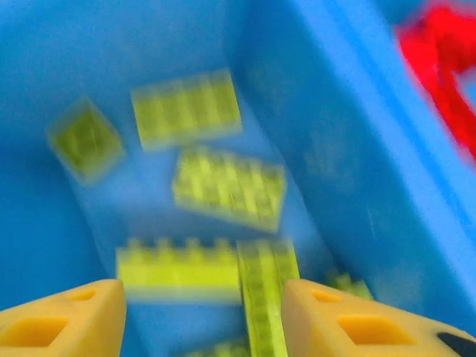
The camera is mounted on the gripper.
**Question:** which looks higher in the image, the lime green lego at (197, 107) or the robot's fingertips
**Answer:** The lime green lego at (197, 107) is higher in the image.

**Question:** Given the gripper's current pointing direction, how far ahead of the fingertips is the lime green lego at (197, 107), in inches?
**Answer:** The lime green lego at (197, 107): 5.6 inches.

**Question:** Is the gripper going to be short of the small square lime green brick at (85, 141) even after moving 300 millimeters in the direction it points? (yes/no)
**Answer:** No.

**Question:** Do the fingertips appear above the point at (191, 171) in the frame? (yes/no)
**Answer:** No.

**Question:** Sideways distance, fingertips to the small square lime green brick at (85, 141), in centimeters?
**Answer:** My estimate is 7.2 centimeters left.

